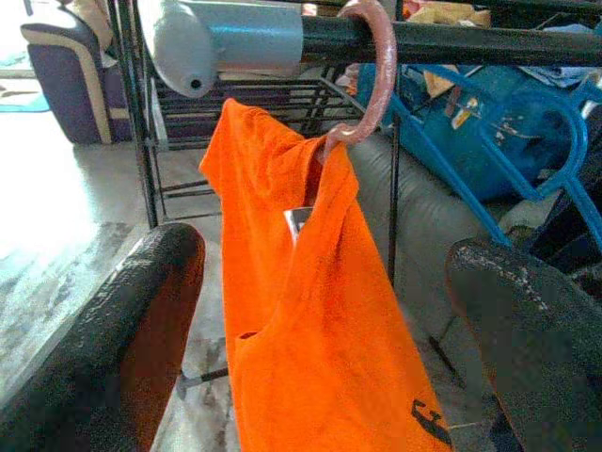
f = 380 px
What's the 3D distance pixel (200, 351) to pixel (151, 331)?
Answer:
910 millimetres
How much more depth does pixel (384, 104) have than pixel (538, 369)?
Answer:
97 millimetres
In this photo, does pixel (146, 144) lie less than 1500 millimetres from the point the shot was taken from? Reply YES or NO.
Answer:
YES
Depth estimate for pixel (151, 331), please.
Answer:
68 millimetres
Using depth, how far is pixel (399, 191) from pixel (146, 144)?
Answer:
564 millimetres
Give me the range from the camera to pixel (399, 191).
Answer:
918 millimetres
